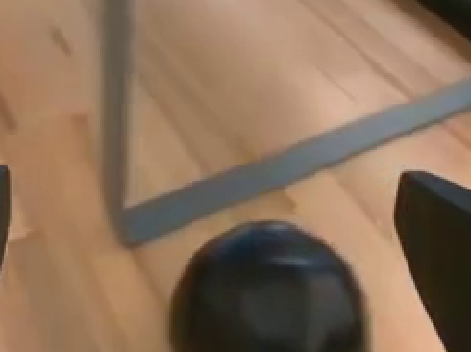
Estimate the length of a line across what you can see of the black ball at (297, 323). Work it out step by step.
Physical size ≈ 5.3 cm
Edges: (170, 323), (366, 323)
Size in the image = 366 - 170 = 196 px
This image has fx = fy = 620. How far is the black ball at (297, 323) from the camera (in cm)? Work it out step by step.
Distance from the camera = focal length · physical size / size in the image = 620 · 5.3 / 196 = 16.8 cm
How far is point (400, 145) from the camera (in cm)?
26.9
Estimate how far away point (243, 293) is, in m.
0.16
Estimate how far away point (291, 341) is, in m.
0.16
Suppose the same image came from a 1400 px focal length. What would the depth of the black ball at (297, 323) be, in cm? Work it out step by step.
Distance from the camera = focal length · physical size / size in the image = 1400 · 5.3 / 196 = 37.9 cm
